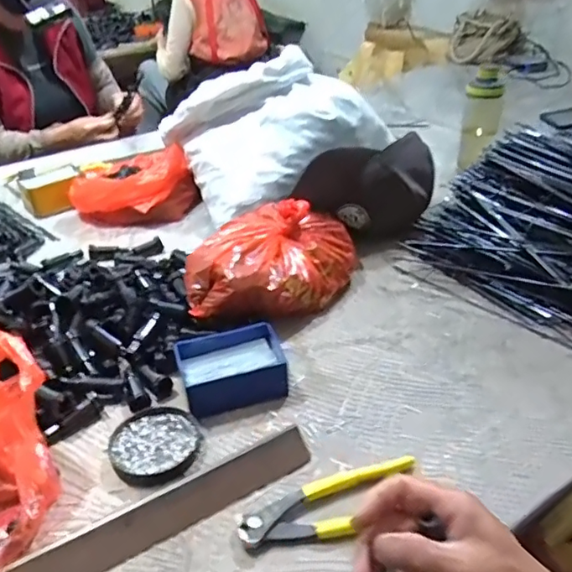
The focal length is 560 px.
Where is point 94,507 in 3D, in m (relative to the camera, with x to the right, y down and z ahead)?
(-0.169, 0.195, 0.492)

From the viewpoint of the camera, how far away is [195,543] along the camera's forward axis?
0.453m

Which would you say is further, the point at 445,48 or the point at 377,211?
the point at 445,48

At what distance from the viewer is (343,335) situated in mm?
694

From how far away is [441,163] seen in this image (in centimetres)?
143.0

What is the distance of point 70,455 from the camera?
549 millimetres

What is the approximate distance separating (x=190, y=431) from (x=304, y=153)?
55.4cm

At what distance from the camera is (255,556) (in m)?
0.438

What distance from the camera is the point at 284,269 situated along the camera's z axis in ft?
2.304

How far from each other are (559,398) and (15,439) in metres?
0.522

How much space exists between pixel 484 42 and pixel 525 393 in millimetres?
2364

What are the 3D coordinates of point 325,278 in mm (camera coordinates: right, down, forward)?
(53, -9, 740)

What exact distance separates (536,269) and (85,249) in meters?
0.688

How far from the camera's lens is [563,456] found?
51.0 cm

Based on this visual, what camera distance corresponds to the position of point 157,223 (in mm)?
1013

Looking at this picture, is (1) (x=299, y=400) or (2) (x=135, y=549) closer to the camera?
(2) (x=135, y=549)

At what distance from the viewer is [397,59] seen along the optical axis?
87.69 inches

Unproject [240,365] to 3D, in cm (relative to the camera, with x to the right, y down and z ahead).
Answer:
(-5.1, 8.8, 61.8)

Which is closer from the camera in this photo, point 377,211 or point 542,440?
point 542,440

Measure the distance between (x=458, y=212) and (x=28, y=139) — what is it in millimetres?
1274

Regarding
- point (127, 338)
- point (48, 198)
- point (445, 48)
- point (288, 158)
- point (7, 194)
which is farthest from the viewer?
point (445, 48)

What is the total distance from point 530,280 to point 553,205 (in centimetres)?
12.0

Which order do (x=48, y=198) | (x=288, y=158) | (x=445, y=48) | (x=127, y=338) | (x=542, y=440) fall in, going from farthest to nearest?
1. (x=445, y=48)
2. (x=48, y=198)
3. (x=288, y=158)
4. (x=127, y=338)
5. (x=542, y=440)
